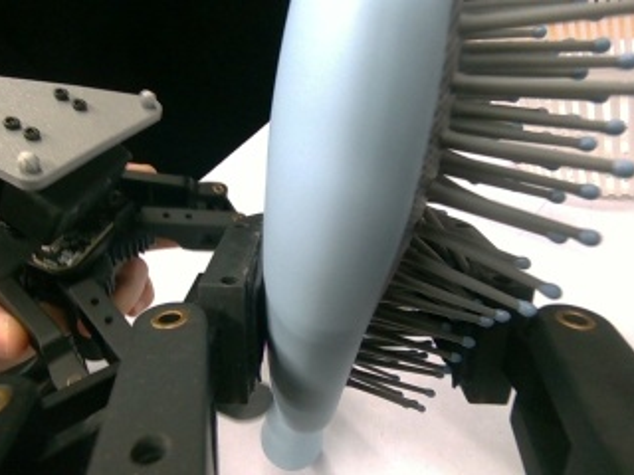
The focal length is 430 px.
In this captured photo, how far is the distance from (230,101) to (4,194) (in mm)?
1085

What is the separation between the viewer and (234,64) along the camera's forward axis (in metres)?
1.154

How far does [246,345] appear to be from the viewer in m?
0.077

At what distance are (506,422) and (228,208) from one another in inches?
6.46

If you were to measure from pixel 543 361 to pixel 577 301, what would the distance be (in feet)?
0.589

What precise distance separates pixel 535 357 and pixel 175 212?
0.164m

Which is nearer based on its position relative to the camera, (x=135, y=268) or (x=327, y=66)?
(x=327, y=66)

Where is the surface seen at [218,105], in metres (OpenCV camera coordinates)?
(-0.263, -0.353, 1.148)

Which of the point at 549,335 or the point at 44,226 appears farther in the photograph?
the point at 44,226

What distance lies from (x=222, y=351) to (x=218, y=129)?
1159 mm

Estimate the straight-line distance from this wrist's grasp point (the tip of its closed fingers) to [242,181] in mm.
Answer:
390

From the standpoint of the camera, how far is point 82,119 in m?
0.158

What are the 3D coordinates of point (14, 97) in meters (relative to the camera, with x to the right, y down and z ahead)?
(-0.106, -0.049, 0.149)

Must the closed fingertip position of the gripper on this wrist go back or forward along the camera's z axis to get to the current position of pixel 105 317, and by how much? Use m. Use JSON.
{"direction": "forward", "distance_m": 0.046}

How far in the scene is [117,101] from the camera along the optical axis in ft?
0.555

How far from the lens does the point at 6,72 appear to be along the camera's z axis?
790 mm

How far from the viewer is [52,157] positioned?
0.146 metres

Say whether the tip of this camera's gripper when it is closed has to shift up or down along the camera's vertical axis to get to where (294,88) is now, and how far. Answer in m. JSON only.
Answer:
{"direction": "up", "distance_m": 0.025}

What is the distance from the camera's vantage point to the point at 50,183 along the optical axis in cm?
14.6

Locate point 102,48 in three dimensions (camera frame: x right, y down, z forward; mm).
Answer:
(-458, -403, 905)

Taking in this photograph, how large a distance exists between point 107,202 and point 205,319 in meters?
0.139

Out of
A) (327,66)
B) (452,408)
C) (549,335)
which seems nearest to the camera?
(327,66)

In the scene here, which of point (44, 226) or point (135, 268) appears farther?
point (135, 268)

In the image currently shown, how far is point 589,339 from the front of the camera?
0.067 meters

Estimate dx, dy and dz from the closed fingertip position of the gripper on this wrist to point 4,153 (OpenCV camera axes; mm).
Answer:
(-109, -34, 25)

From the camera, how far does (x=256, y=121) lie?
1255 millimetres

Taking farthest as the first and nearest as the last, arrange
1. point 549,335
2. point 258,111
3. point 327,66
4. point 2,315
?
point 258,111
point 2,315
point 549,335
point 327,66
